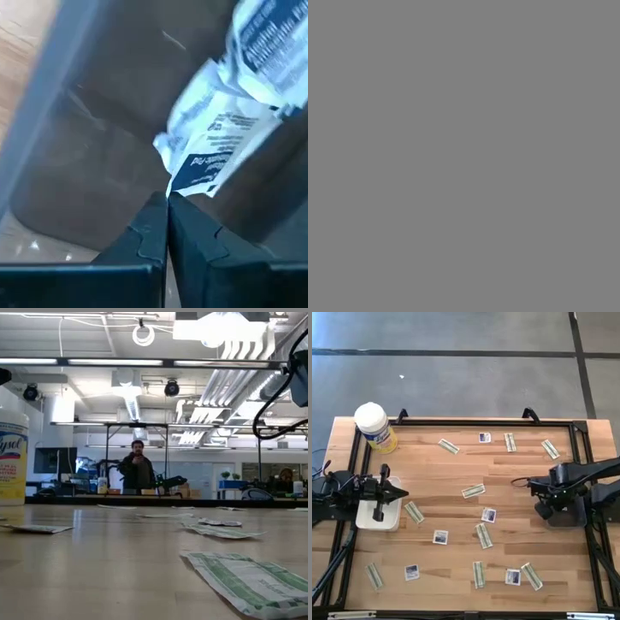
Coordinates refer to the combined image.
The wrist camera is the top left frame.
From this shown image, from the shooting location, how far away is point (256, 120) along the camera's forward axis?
13.1 cm

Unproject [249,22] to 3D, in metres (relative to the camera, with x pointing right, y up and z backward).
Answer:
(0.038, 0.052, -0.110)

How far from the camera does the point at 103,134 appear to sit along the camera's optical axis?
13.2 centimetres

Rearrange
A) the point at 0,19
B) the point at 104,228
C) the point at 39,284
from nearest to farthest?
1. the point at 39,284
2. the point at 0,19
3. the point at 104,228

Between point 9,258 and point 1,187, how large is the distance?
57 mm

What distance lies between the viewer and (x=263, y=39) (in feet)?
0.375

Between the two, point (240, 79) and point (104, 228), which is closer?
point (240, 79)

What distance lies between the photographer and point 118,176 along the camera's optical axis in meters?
0.146

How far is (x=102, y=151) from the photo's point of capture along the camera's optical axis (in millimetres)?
137

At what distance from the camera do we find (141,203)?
0.160 meters

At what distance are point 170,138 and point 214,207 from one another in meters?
0.062

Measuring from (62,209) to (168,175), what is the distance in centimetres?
6.2

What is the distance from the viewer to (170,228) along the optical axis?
3.39 inches

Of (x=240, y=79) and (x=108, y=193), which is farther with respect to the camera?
(x=108, y=193)

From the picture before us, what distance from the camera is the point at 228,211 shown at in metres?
0.172

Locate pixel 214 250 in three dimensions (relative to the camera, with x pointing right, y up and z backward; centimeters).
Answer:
(1.3, -2.2, -6.2)

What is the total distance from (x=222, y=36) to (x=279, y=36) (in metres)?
0.023
